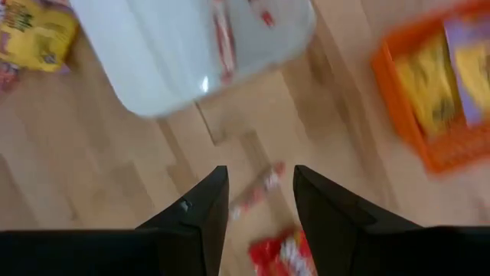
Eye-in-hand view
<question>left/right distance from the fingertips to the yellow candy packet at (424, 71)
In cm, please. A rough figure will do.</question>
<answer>14 centimeters to the right to line up with the yellow candy packet at (424, 71).</answer>
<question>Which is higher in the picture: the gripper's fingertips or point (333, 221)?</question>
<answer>The gripper's fingertips are higher in the picture.</answer>
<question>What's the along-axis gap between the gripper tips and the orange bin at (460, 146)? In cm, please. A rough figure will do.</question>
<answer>Approx. 8 centimeters.</answer>
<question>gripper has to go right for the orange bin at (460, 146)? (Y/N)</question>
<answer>Y</answer>
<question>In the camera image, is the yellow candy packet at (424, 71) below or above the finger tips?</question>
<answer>The yellow candy packet at (424, 71) appears above the finger tips in the camera image.</answer>
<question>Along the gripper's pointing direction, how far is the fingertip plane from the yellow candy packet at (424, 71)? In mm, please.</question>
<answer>118 millimeters in the pointing direction.</answer>
